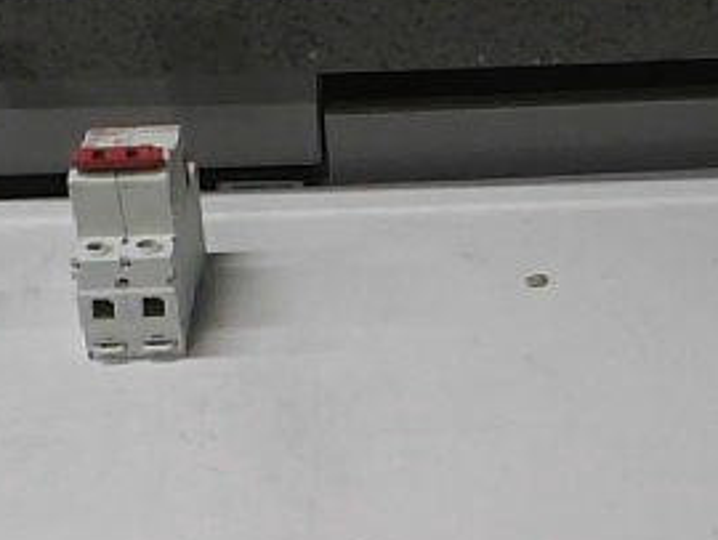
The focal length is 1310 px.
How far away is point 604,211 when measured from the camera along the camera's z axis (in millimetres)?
556

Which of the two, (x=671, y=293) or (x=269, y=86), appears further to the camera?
(x=269, y=86)

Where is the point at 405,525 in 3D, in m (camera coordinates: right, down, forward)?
(0.014, 0.075, 0.384)

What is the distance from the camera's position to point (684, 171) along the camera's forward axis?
1.922 feet

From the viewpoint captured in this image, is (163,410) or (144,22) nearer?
(163,410)

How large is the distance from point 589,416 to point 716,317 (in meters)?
0.081

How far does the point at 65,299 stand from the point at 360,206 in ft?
0.447

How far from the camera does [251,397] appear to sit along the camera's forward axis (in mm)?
446

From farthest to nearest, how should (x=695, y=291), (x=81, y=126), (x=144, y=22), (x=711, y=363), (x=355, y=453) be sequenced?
(x=81, y=126), (x=144, y=22), (x=695, y=291), (x=711, y=363), (x=355, y=453)

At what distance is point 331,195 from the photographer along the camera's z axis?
22.83 inches

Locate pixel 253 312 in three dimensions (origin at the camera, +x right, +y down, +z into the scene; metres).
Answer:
(-0.040, 0.016, 0.495)

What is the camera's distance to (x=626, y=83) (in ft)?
1.921

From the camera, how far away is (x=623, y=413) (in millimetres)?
428

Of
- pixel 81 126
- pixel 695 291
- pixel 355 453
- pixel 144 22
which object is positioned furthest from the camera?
pixel 81 126

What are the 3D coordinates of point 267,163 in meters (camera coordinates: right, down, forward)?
(-0.042, -0.048, 0.594)

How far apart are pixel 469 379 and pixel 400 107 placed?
0.566 feet

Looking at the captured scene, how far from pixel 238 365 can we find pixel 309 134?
156 mm

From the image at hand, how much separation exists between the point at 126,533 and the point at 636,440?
0.530ft

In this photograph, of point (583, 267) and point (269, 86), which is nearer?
point (583, 267)

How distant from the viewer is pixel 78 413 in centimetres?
44.2

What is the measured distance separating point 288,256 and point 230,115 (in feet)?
0.278

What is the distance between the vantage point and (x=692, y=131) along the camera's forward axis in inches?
22.92

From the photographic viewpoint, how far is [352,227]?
1.817 feet
